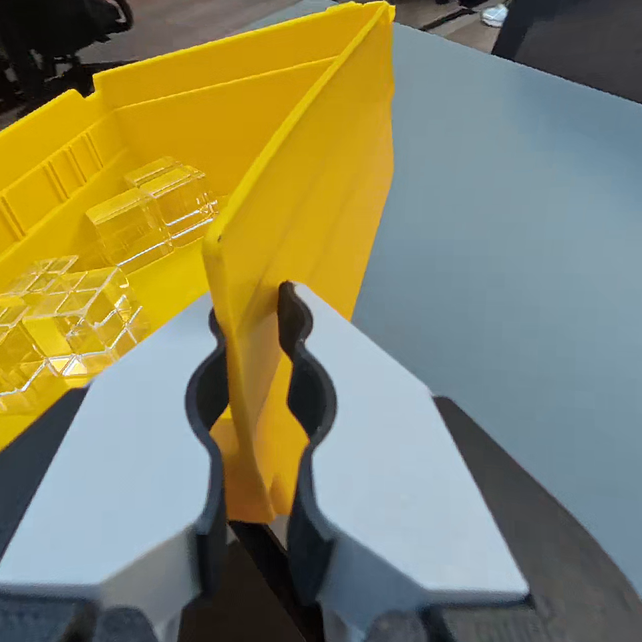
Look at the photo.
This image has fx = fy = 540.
how far point (329, 380) from point (435, 355)
A. 596 millimeters B. 189 millimeters C. 1057 millimeters D. 336 millimeters
Answer:
D. 336 millimeters
how far point (442, 325) from point (143, 129)
A. 94 millimeters B. 267 millimeters C. 158 millimeters D. 56 millimeters
Answer:
B. 267 millimeters
how far point (618, 14) from point (199, 16)
A. 2083 millimeters B. 2992 millimeters
Answer:
B. 2992 millimeters
Let me know the depth of point (442, 325).
A. 441 millimeters B. 234 millimeters C. 125 millimeters
Answer:
A. 441 millimeters
